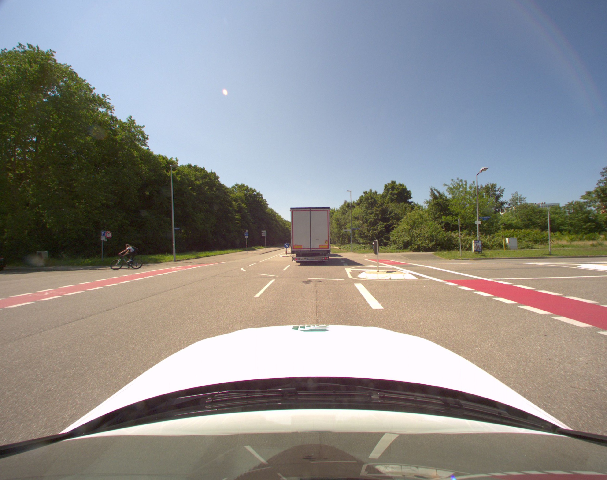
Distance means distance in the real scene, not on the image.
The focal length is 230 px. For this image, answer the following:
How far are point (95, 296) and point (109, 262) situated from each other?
15217mm

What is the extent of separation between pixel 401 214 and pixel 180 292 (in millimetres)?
35967

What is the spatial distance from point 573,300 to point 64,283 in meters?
17.5

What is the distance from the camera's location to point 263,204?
77.9 meters

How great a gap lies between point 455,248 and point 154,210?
37960mm

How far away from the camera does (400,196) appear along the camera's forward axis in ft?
131

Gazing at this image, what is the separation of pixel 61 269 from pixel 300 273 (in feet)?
64.3

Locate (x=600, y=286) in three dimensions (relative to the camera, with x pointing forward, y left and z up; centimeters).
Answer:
(649, -836, -134)

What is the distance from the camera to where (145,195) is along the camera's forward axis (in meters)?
35.2

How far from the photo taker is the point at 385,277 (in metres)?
8.78

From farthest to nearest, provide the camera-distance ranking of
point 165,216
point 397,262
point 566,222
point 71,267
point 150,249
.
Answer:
point 566,222 > point 165,216 > point 150,249 > point 71,267 > point 397,262

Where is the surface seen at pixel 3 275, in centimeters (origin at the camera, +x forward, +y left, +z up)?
(1493, 1999, -236)

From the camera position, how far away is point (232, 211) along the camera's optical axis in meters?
52.9

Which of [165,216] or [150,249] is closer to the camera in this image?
[150,249]

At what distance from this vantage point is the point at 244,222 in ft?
192

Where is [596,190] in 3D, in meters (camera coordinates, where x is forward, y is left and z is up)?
(18.03, -22.91, 3.77)

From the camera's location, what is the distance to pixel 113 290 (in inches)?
311

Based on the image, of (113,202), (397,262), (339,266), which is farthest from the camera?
(113,202)

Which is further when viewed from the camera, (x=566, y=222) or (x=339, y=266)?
(x=566, y=222)

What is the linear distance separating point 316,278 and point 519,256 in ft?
53.1

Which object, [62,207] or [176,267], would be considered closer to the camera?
[176,267]

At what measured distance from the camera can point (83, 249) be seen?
25.4 meters

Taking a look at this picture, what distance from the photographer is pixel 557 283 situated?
718 centimetres
